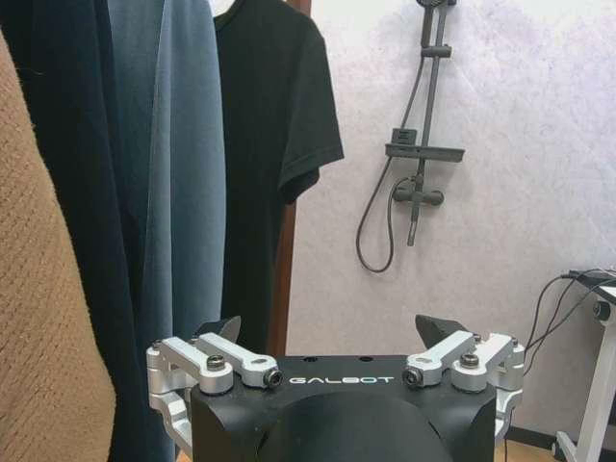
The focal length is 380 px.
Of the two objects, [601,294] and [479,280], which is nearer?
[601,294]

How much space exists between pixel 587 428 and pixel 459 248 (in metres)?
0.711

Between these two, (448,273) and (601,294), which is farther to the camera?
(448,273)

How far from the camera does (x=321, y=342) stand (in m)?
1.699

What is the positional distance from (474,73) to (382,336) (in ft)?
3.589

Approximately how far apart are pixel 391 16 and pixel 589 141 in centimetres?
84.7

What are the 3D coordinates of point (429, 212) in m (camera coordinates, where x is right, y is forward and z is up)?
(0.475, 1.499, 0.094)

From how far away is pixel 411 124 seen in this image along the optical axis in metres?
1.470

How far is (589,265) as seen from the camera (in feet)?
4.488

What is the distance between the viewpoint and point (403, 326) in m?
1.589

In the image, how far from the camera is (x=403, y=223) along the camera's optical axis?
5.016ft

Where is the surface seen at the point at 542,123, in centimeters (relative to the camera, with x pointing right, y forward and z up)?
(83.6, 135.1, 40.3)

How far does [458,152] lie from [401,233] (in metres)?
0.381

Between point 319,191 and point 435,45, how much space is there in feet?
2.248

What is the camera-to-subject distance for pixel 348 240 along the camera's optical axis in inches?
63.04

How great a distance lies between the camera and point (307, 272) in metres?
1.673

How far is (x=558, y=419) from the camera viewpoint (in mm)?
1457

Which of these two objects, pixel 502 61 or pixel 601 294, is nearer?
pixel 601 294

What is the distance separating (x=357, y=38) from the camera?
148.3 centimetres

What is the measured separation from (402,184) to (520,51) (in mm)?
614

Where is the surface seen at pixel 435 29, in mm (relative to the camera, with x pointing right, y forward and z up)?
(461, 1377, 756)
